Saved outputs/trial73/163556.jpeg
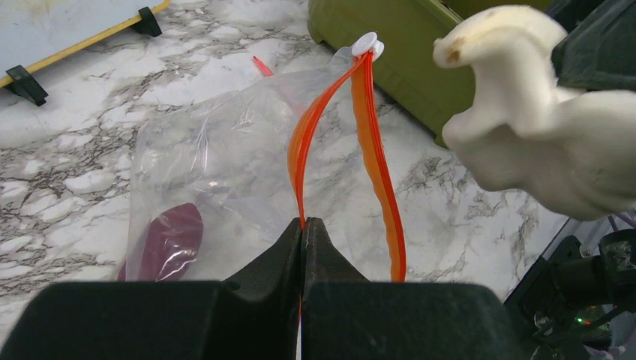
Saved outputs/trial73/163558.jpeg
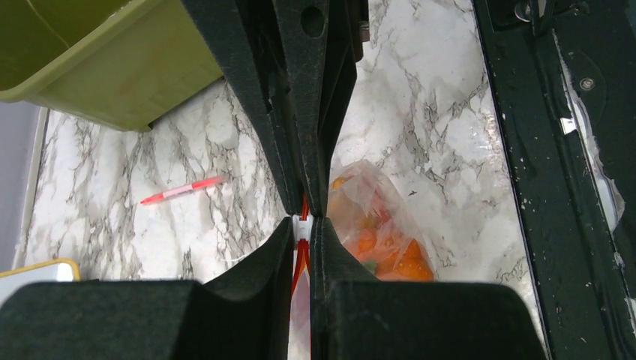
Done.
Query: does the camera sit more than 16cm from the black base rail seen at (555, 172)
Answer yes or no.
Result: Yes.
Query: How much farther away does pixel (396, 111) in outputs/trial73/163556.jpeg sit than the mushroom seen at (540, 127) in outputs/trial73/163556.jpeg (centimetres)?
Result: 40.4
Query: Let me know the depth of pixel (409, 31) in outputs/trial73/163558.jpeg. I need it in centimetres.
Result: 38.1
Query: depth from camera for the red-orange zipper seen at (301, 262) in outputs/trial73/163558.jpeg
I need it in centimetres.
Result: 13.5
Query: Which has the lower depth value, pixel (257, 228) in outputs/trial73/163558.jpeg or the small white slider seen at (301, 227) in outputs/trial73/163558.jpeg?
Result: small white slider seen at (301, 227) in outputs/trial73/163558.jpeg
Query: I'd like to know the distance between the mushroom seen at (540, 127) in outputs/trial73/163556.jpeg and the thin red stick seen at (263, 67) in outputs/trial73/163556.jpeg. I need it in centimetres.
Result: 39.5
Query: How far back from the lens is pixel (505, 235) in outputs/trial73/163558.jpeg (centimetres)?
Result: 30.2
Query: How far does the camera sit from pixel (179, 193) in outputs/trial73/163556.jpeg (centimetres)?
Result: 33.3
